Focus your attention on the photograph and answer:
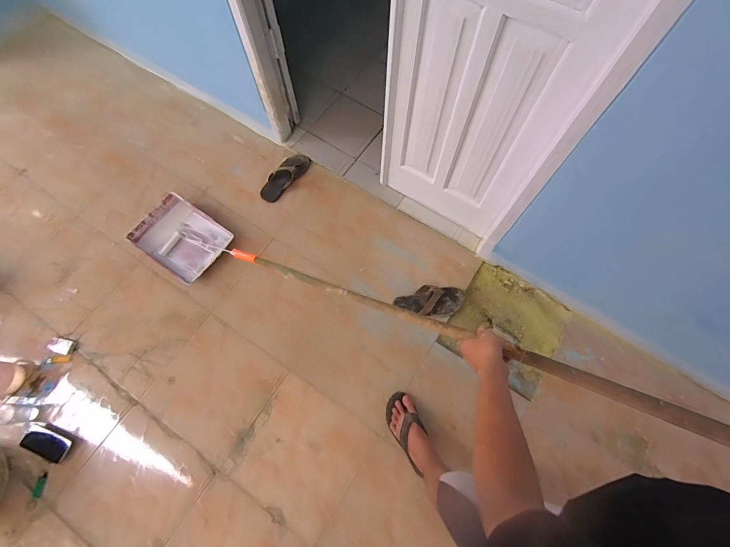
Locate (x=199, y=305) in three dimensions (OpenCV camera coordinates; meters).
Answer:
(-0.677, 0.130, 1.423)

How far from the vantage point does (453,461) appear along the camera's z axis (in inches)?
47.50

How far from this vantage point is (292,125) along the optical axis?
1.68m

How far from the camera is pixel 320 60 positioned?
6.184ft

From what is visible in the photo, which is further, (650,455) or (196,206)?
(196,206)

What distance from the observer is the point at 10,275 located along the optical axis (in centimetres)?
149.2

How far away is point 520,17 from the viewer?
74.9cm

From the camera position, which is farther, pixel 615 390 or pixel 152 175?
pixel 152 175

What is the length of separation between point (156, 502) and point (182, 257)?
0.91 metres

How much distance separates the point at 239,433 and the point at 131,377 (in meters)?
0.49

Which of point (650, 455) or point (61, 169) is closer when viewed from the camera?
point (650, 455)

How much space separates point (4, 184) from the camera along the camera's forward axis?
1633 mm

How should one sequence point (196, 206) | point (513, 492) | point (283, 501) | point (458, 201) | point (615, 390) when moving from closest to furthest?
1. point (513, 492)
2. point (615, 390)
3. point (283, 501)
4. point (458, 201)
5. point (196, 206)

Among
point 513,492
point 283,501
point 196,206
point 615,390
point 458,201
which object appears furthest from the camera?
point 196,206

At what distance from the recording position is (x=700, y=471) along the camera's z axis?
3.888 ft

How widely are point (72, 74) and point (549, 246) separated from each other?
2.57m

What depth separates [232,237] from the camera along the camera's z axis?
1503 mm

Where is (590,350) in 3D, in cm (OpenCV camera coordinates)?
(91.2, 31.1, 140.8)

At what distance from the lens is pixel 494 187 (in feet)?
4.13

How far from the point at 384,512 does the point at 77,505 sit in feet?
3.45

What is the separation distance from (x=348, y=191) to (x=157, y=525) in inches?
57.09

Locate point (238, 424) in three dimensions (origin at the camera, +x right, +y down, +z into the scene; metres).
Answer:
(-0.464, 0.553, 1.275)

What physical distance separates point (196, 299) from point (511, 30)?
137.6cm
